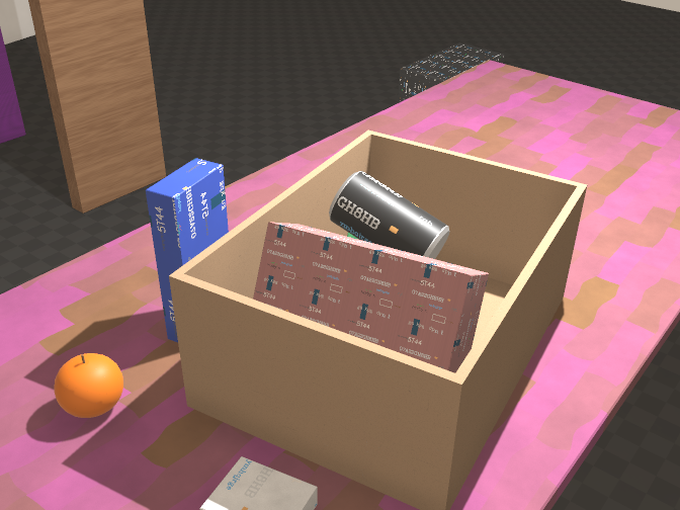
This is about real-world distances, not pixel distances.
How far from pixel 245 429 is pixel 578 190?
468 mm

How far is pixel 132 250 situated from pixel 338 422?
1.628 ft

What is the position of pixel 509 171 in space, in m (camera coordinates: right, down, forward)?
(0.211, -0.104, 0.921)

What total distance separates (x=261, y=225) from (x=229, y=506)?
29.7cm

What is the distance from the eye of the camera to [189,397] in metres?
0.804

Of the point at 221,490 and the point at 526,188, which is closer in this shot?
the point at 221,490

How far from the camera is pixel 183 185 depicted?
0.804 meters

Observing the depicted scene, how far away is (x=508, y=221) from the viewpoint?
37.64 inches

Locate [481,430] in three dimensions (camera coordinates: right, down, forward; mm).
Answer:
(138, 172, 727)

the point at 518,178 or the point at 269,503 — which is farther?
the point at 518,178

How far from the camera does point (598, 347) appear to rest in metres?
0.897

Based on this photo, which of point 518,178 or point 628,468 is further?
point 628,468

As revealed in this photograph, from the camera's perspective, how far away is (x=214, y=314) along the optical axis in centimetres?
71.5

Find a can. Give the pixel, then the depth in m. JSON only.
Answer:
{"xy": [386, 218], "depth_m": 0.795}

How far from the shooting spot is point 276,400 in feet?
2.395

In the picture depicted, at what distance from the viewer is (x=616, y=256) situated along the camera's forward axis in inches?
42.00

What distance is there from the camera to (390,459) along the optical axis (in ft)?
2.255

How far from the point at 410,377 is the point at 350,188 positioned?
0.846ft
